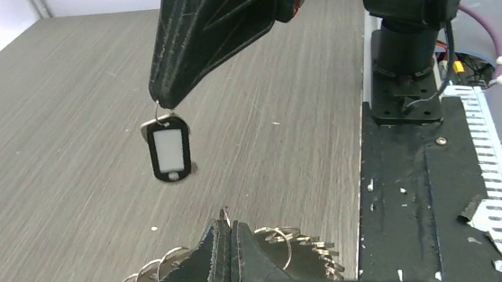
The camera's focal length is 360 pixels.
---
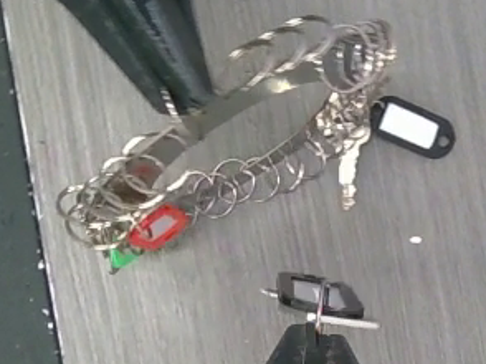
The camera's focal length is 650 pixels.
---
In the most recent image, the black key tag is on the right.
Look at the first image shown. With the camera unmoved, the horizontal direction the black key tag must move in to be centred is right.
